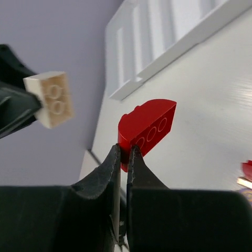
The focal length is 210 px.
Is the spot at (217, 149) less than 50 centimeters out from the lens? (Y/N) Y
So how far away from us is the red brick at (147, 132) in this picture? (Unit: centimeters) The depth is 14.6 centimeters.
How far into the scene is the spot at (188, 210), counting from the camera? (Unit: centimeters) Roughly 3.1 centimeters.
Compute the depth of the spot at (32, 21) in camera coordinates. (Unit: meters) Around 0.638 meters.
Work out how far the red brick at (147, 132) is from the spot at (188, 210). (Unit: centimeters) 11.6 centimeters
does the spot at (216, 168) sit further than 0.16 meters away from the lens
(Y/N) Y
